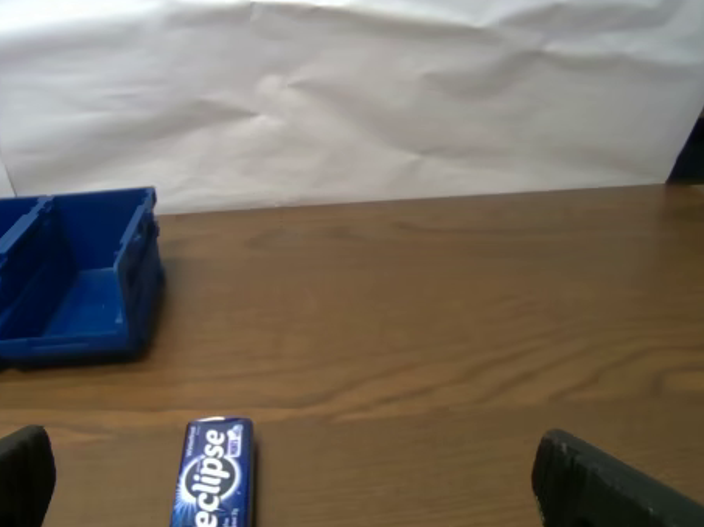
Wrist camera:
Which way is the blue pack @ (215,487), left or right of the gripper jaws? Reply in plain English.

Left, as far as I can tell.

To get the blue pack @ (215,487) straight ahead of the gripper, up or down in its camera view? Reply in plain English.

Move the hand down.

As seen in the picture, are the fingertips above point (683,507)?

Yes.

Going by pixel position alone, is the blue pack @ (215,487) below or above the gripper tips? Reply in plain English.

The blue pack @ (215,487) appears below the gripper tips in the shot.

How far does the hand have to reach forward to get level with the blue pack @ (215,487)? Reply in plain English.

Around 0.101 metres forward.

